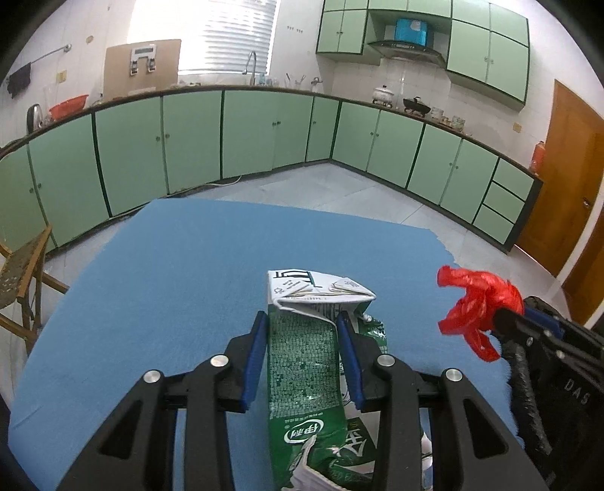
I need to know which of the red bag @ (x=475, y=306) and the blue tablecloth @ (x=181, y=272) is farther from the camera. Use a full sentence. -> Of the red bag @ (x=475, y=306) and the blue tablecloth @ (x=181, y=272), the one sitting further away is the blue tablecloth.
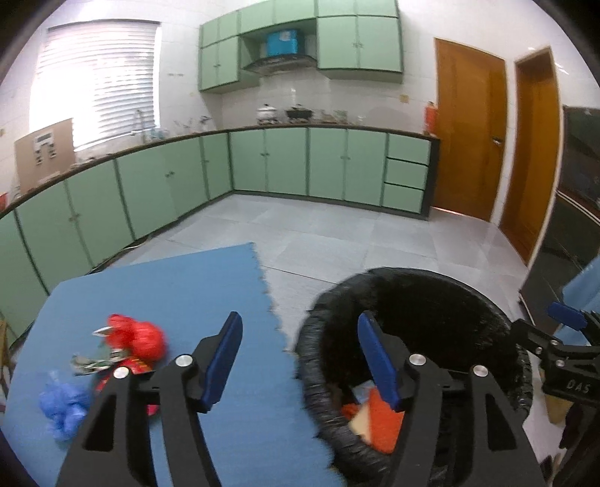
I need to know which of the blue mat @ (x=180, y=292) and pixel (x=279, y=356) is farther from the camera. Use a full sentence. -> Of the blue mat @ (x=180, y=292) and pixel (x=279, y=356), the one sitting further away is the blue mat @ (x=180, y=292).
